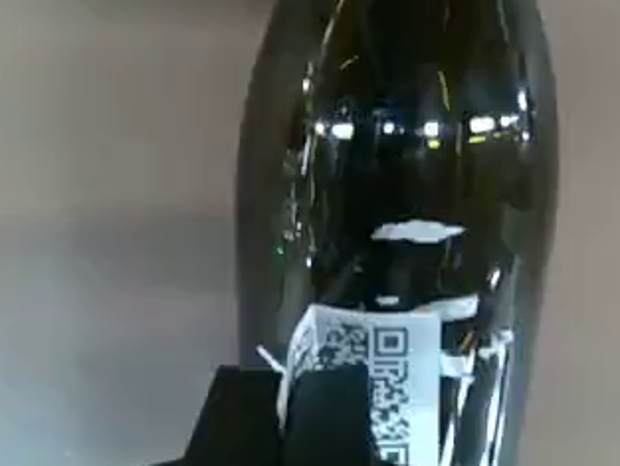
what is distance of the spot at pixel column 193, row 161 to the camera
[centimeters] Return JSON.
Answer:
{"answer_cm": 24}
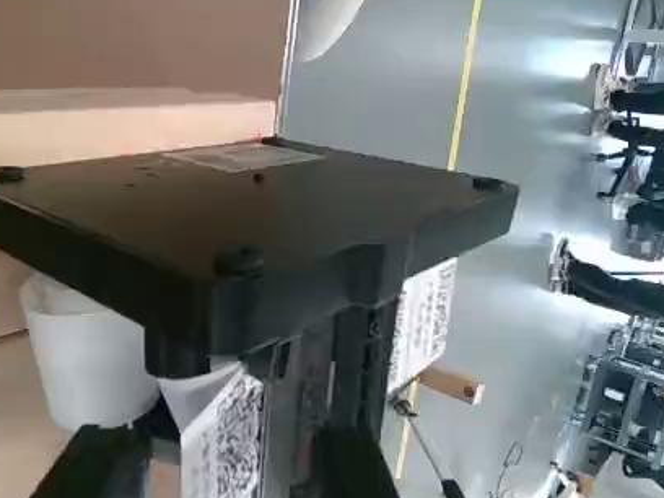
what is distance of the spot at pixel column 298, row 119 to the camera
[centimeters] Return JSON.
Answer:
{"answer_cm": 169}
